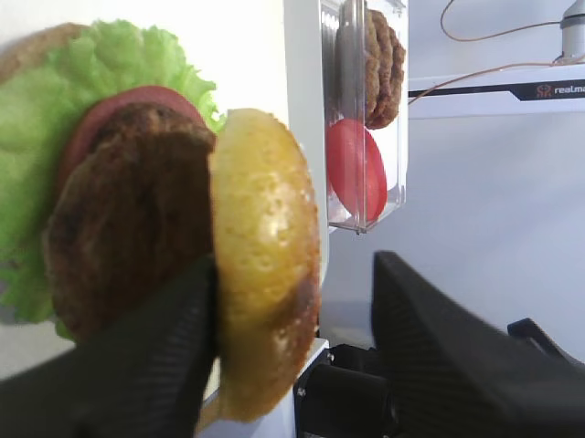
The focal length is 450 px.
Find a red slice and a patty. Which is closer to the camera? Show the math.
Red slice: pixel (348, 161), depth ≈ 31.7 cm
Patty: pixel (131, 219), depth ≈ 12.8 cm
Comparison: 12.8 < 31.7
Answer: patty
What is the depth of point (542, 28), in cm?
112.6
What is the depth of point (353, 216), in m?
0.321
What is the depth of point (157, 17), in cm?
19.6
